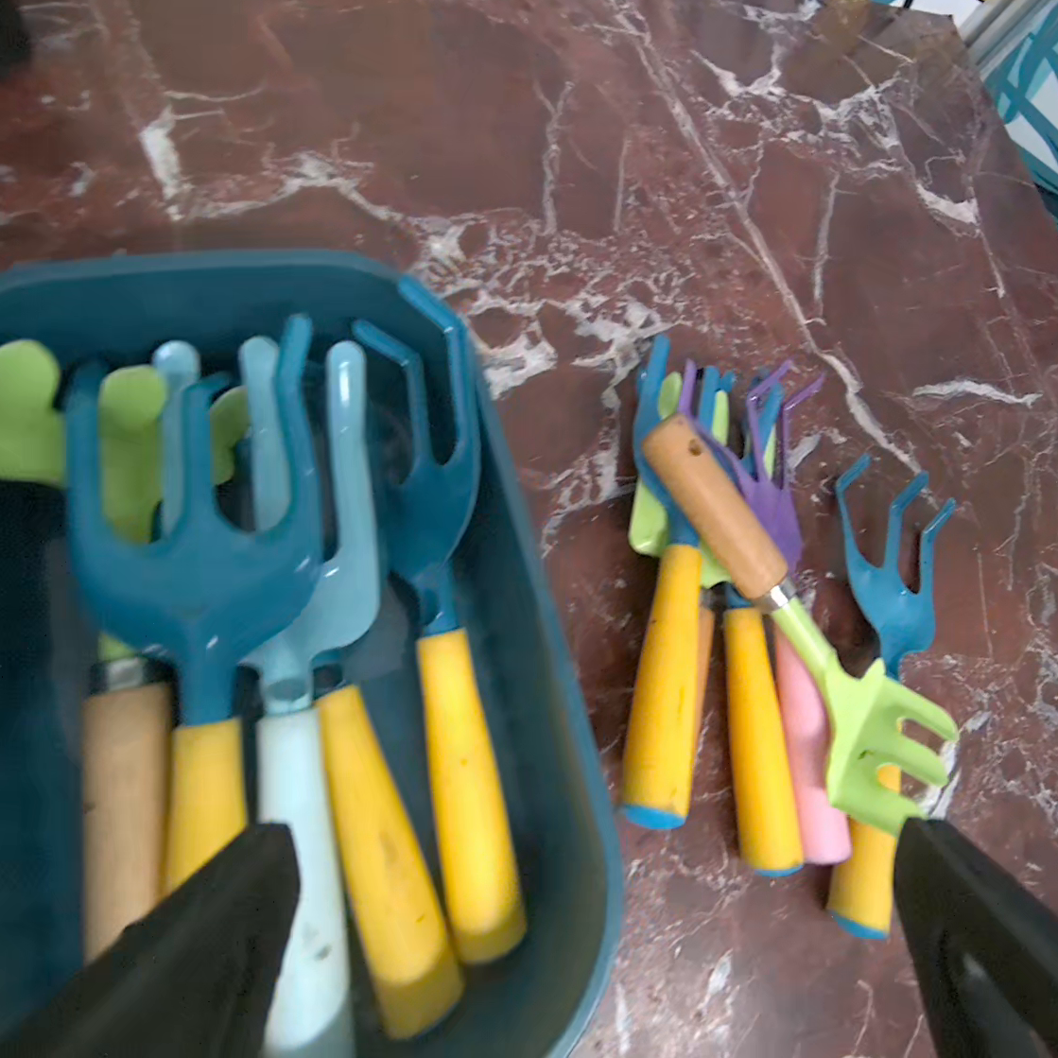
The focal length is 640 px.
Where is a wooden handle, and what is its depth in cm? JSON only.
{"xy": [686, 469], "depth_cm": 25.9}
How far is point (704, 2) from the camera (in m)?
0.451
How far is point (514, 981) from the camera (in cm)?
20.3
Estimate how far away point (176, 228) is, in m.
0.266
